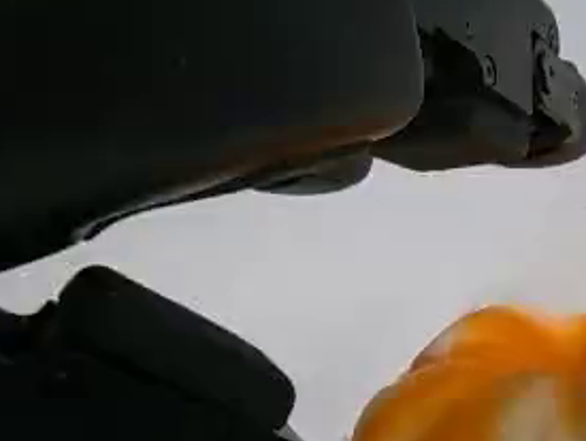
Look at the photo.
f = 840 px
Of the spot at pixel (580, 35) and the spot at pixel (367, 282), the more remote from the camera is the spot at pixel (580, 35).
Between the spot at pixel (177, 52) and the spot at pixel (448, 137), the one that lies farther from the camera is the spot at pixel (448, 137).
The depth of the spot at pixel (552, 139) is 141 millimeters.
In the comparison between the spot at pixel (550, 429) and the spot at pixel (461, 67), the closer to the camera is the spot at pixel (461, 67).
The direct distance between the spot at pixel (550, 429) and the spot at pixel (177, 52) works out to 119 millimeters.
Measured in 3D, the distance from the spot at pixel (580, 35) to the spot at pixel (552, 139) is 301 millimeters.
